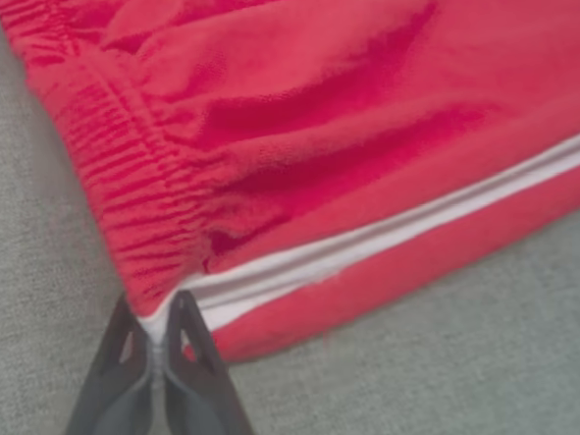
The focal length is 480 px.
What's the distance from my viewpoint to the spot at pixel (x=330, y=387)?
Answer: Depth: 12.2cm.
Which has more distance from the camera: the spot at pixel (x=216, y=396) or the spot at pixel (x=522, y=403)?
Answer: The more distant is the spot at pixel (x=522, y=403).
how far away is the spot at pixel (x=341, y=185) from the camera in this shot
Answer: I'd say 13.5cm.
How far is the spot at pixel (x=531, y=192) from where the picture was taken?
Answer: About 15.9cm.
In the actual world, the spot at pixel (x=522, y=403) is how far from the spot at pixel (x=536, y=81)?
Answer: About 10.2cm.
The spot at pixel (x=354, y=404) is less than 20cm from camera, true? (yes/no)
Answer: Yes.
